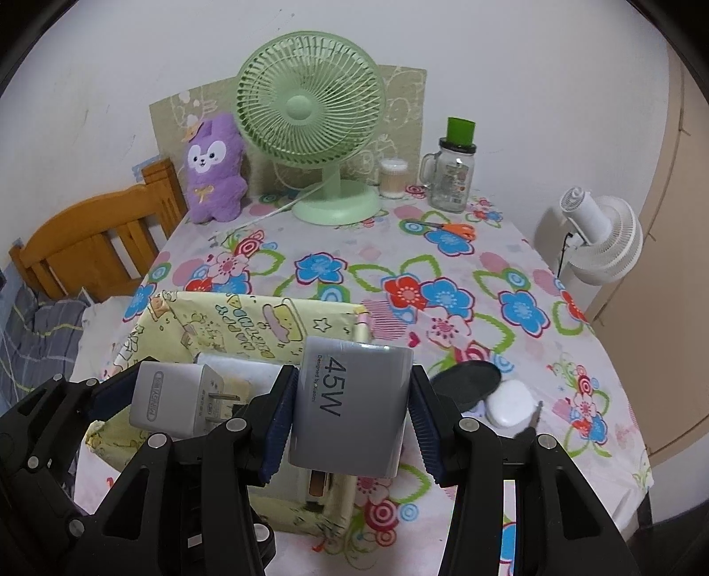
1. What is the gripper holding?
A white 45W power adapter
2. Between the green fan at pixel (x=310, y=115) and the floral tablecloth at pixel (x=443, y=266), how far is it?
Approximately 10.9 inches.
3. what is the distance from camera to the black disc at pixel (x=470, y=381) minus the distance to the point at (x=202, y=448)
Approximately 6.4 inches.
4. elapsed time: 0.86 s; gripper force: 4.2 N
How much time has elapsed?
The elapsed time is 0.86 s.
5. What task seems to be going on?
Moving chargers into or out of a box
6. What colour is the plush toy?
The plush toy is purple.
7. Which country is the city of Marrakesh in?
Marrakesh is in Morocco.
